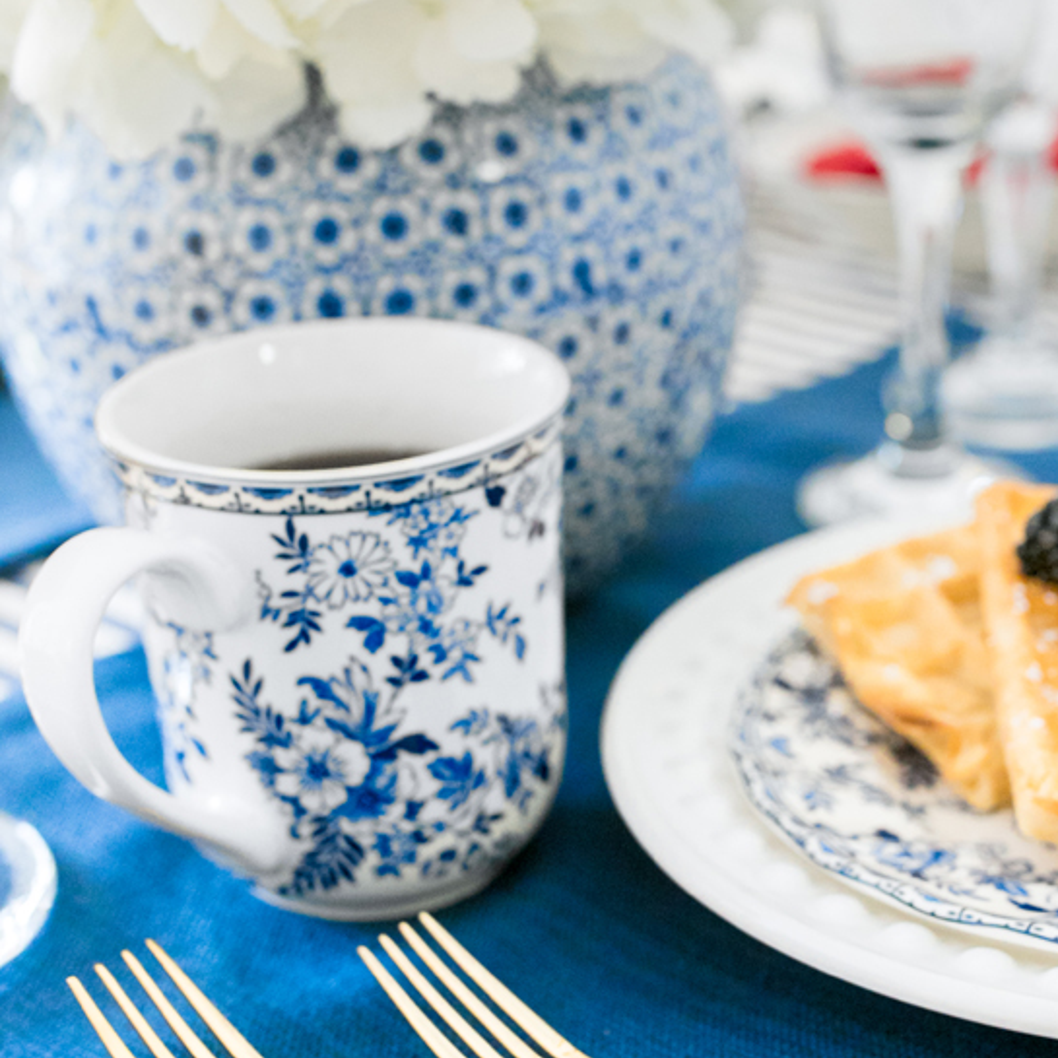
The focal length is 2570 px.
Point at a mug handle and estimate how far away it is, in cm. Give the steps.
Location: (78, 690)
Edges: (78, 536), (245, 872)
Size in the image = √((245 − 78)² + (872 − 536)²) = 375 px
Physical size ≈ 6.2 cm
Depth = focal length × physical size / size in the image = 2570 × 6.2 / 375 = 42.5 cm
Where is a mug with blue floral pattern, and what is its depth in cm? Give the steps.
Location: (329, 606)
Edges: (319, 909), (338, 323)
Size in the image = √((338 − 319)² + (909 − 323)²) = 586 px
Physical size ≈ 10.5 cm
Depth = focal length × physical size / size in the image = 2570 × 10.5 / 586 = 46.0 cm
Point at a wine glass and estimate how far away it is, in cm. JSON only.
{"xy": [923, 32], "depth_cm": 63.0}
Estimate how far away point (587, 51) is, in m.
0.530
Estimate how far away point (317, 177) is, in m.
0.520
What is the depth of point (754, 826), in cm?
46.2
